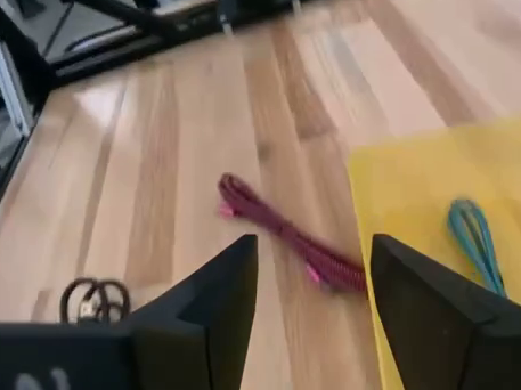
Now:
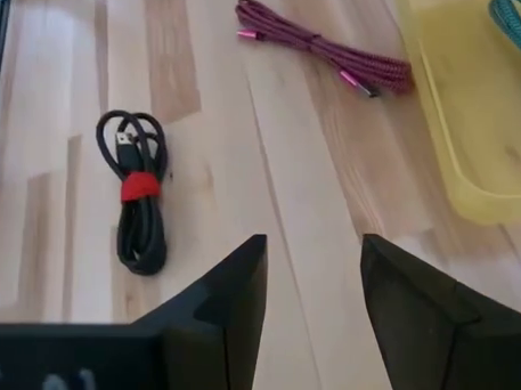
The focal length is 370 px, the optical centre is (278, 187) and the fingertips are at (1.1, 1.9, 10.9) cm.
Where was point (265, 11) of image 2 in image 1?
[244, 191]
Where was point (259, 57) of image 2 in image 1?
[234, 231]
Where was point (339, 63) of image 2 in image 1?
[305, 255]
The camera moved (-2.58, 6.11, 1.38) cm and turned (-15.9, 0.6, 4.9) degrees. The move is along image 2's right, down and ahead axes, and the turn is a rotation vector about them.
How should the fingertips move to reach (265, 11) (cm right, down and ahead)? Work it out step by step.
Same point in image 1: (244, 191)
Lens distortion: small
Without the rotation = (244, 191) rotated by (15.9, -0.6, -4.9) degrees = (235, 89)
Parallax in y = 89 - 11 = 78 px
Pixels from centre = 89 - 187 = -98 px
Depth = (focal length · move down - pixels from centre · move ahead) / parallax = (370 · 6.11 - (-98) · 1.38) / 78 = (2260.7 - (-135.24)) / 78 = 2395.94 / 78 = 30.7 cm
Right of the camera = (x - centre x) · depth / focal length = (265 - 278) · 30.7 / 370 = -1.1 cm
Down from the camera = (y - centre y) · depth / focal length = (11 - 187) · 30.7 / 370 = -14.6 cm
Offset = (right, down, depth) - fingertips = (-1.1, -14.6, 30.7) - (1.1, 1.9, 10.9) = (-2.2, -16.5, 19.8) cm
Would the fingertips close on that exact spot? no
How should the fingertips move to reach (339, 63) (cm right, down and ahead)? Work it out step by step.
Same point in image 1: (305, 255)
Lens distortion: small
Without the rotation = (305, 255) rotated by (15.9, -0.6, -4.9) degrees = (302, 149)
Parallax in y = 149 - 63 = 86 px
Pixels from centre = 149 - 187 = -38 px
Depth = (focal length · move down - pixels from centre · move ahead) / parallax = (370 · 6.11 - (-38) · 1.38) / 86 = (2260.7 - (-52.44)) / 86 = 2313.14 / 86 = 26.9 cm
Right of the camera = (x - centre x) · depth / focal length = (339 - 278) · 26.9 / 370 = 4.4 cm
Down from the camera = (y - centre y) · depth / focal length = (63 - 187) · 26.9 / 370 = -9.0 cm
Offset = (right, down, depth) - fingertips = (4.4, -9.0, 26.9) - (1.1, 1.9, 10.9) = (3.3, -10.9, 16.0) cm
Would the fingertips close on that exact spot? no
